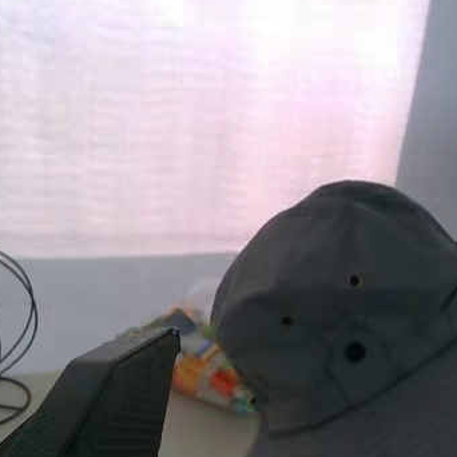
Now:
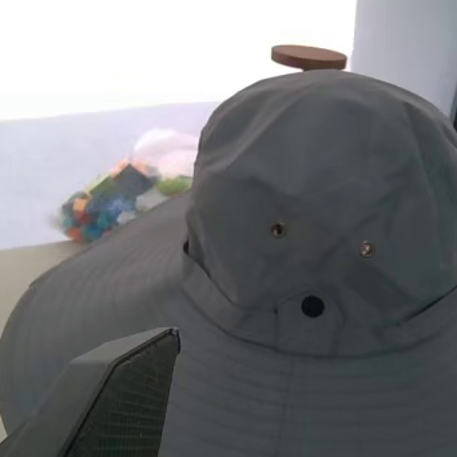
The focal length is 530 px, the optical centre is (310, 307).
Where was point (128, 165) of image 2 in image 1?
[179, 309]
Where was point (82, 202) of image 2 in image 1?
[135, 337]
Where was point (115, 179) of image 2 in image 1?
[166, 320]
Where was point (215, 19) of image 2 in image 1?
[273, 189]
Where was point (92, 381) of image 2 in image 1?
on the gripper
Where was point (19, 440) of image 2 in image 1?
on the gripper
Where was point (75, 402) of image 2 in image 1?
on the gripper
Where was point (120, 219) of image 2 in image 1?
hidden
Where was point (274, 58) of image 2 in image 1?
hidden
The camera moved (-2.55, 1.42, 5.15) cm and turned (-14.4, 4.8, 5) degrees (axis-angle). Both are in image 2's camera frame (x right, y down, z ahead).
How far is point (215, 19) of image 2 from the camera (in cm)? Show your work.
In image 1: (273, 189)
Lens distortion: too large to triangulate
Estimated depth ≈ 77.3 cm
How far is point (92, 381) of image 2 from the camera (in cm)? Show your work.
In image 1: it moves with the camera, so can't triangulate
Estimated depth ≈ 7.2 cm
